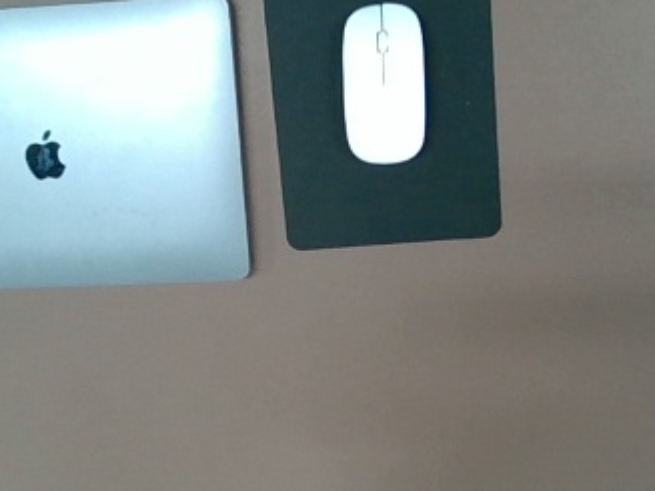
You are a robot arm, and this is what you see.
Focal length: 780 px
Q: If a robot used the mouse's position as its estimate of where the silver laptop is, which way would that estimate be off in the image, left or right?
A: Right
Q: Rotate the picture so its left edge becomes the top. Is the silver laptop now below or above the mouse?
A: Above
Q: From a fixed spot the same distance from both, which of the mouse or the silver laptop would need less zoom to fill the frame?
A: The silver laptop
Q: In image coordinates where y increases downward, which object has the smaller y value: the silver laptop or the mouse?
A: The mouse
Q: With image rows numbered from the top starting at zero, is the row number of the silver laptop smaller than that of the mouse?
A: No
